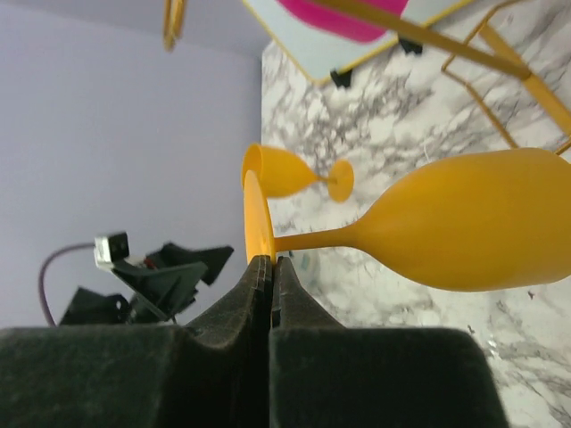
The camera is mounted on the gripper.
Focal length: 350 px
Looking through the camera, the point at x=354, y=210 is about 57.0cm away.
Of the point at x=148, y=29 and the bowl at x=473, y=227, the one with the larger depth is the point at x=148, y=29.
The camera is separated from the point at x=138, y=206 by 82.3cm.
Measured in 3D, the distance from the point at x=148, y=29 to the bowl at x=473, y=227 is 94.7cm.
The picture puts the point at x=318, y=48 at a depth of 56.1cm.
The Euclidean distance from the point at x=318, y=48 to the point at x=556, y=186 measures 49.4cm.
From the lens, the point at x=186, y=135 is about 89.0cm away.
